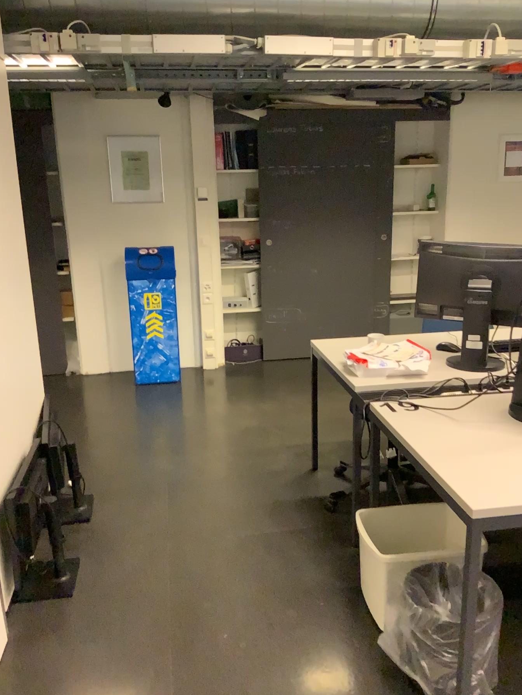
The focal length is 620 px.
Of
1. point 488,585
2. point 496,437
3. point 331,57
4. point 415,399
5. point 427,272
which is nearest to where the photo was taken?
point 488,585

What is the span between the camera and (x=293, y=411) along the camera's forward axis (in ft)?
14.2

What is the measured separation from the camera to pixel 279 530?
9.26 feet

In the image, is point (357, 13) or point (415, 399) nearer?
point (415, 399)

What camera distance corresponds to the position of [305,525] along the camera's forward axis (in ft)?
9.41

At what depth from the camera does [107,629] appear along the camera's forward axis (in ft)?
7.29

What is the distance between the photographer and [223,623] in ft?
7.33

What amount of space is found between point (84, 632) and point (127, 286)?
3.01m

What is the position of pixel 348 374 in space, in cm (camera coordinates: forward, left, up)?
(262, -37, -11)

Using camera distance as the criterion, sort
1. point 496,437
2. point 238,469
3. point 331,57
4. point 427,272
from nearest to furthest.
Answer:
point 496,437
point 427,272
point 331,57
point 238,469

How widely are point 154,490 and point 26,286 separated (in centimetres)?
124

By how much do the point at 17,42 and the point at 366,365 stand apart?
2193 mm

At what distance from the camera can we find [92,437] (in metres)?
3.95

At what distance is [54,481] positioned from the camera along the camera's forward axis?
2.71 meters

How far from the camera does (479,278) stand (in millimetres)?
2678

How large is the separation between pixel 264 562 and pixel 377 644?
63cm

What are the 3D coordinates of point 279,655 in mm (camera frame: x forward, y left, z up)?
(2079, -60, -1027)

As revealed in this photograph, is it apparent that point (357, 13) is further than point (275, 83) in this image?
No

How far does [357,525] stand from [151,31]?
256cm

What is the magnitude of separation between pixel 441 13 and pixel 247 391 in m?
2.86

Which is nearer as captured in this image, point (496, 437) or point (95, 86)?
point (496, 437)

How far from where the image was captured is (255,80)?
332cm

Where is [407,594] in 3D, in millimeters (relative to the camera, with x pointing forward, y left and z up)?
(1915, -449, -761)
